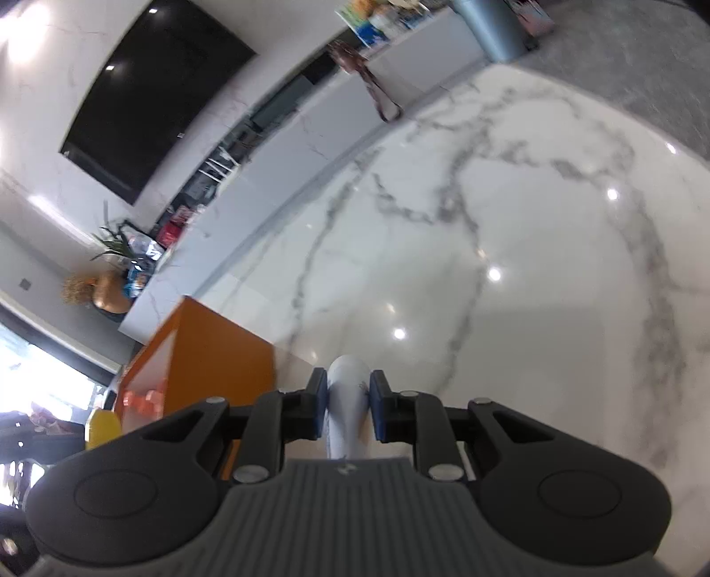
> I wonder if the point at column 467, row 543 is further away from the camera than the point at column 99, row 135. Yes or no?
No.
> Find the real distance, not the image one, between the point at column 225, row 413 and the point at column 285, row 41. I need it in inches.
70.8
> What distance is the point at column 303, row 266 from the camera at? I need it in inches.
16.1
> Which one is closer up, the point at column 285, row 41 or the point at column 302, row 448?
point at column 302, row 448
